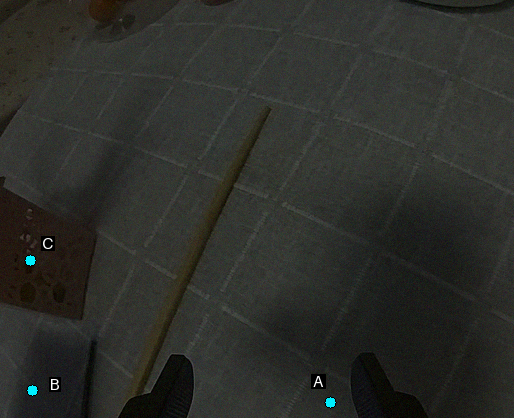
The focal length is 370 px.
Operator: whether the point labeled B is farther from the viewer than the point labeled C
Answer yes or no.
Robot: yes
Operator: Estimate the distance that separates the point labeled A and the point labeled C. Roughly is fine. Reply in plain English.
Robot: I get 0.20 m.
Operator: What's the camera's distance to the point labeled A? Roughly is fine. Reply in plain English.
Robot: Depth: 0.18 m.
